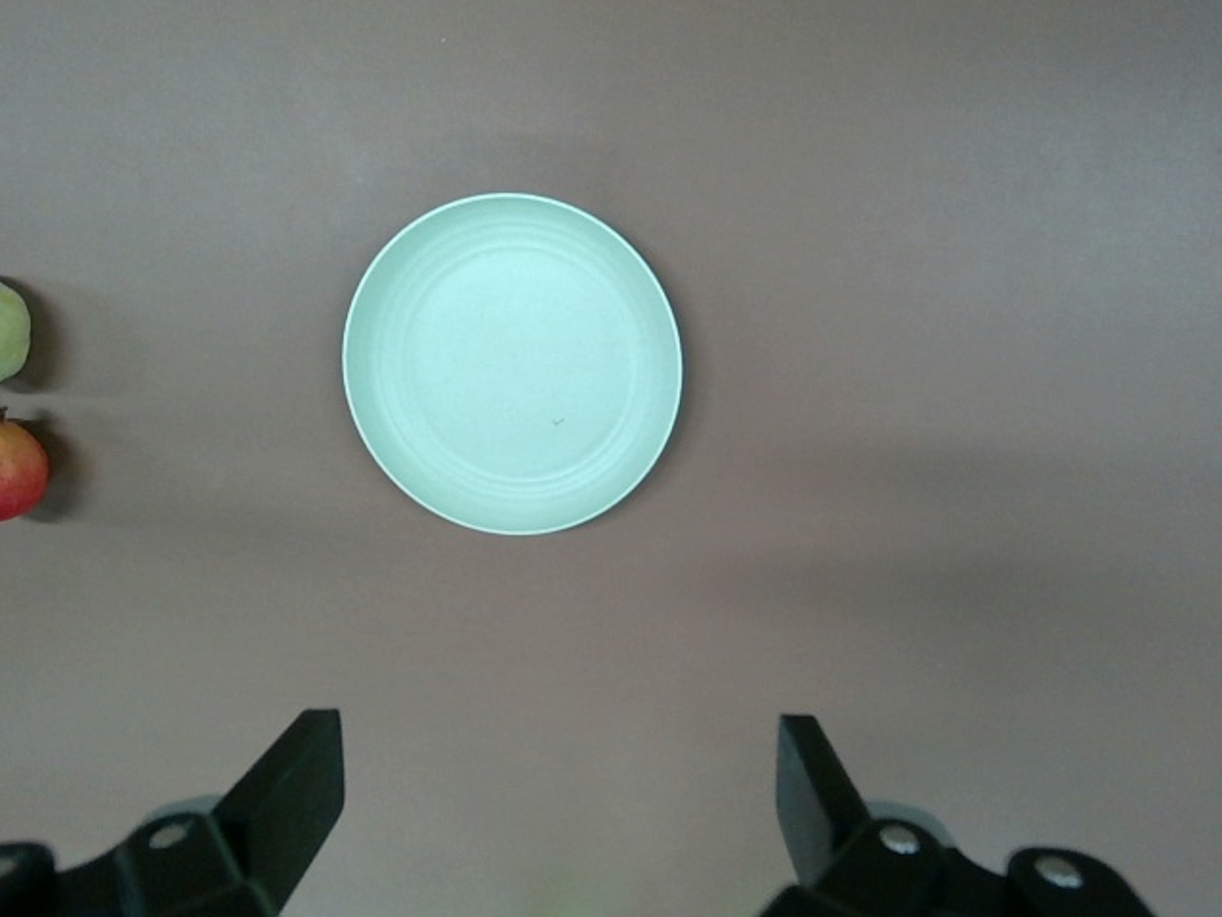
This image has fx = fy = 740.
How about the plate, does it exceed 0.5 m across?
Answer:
Nope.
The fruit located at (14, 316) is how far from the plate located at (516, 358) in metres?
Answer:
0.34
